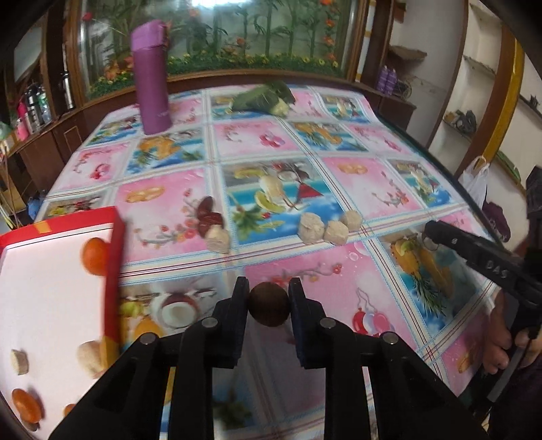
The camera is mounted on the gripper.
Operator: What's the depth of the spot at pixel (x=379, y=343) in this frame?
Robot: Close to 6.4 cm.
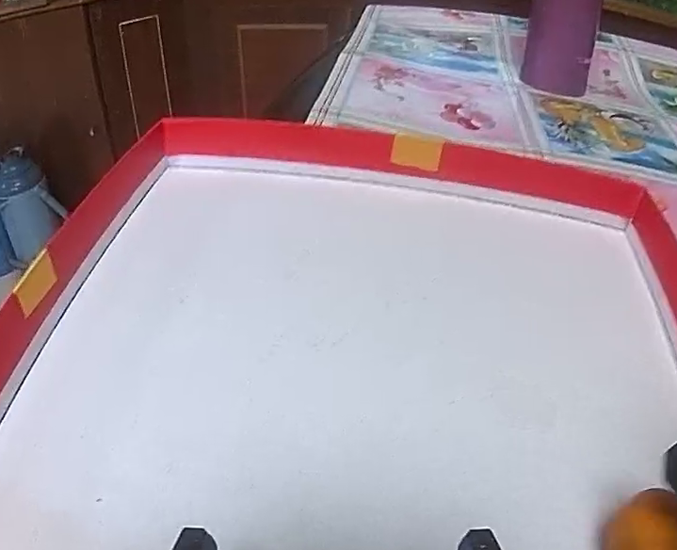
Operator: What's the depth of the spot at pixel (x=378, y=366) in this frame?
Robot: Close to 20.1 cm.
